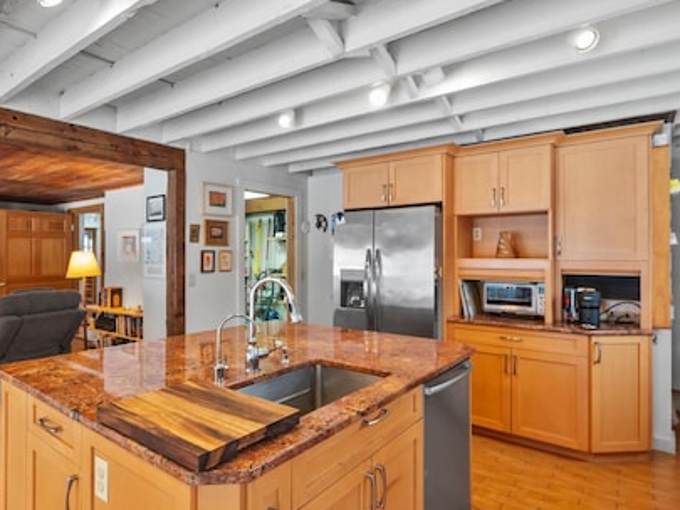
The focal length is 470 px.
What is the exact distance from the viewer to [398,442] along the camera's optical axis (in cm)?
182

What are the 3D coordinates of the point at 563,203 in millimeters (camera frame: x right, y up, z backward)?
(1634, 389, -3795)

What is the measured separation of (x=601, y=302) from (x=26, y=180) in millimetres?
6324

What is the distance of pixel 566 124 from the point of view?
12.4 ft

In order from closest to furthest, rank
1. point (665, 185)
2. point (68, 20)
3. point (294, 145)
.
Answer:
point (68, 20)
point (665, 185)
point (294, 145)

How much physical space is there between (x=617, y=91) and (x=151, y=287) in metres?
4.05

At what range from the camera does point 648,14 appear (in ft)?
7.49

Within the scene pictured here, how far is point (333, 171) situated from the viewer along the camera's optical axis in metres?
5.69

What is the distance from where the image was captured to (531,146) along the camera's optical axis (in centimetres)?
378

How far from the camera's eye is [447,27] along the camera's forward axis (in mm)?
2344

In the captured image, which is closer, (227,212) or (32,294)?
(32,294)

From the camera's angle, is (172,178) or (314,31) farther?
(172,178)

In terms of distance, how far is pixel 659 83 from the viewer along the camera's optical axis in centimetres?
298

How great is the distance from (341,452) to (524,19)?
1.90 m

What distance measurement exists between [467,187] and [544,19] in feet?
6.61

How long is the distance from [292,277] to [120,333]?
231cm

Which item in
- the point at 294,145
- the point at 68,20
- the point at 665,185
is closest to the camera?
the point at 68,20

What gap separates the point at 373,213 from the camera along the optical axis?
167 inches

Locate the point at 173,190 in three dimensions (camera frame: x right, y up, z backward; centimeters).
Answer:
(-151, 59, -411)

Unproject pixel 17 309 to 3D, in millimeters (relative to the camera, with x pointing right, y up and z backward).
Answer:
(-2765, -468, -3741)

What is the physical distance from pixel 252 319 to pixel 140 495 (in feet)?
3.06

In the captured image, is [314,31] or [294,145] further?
[294,145]

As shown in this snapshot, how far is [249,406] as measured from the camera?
1.36 metres
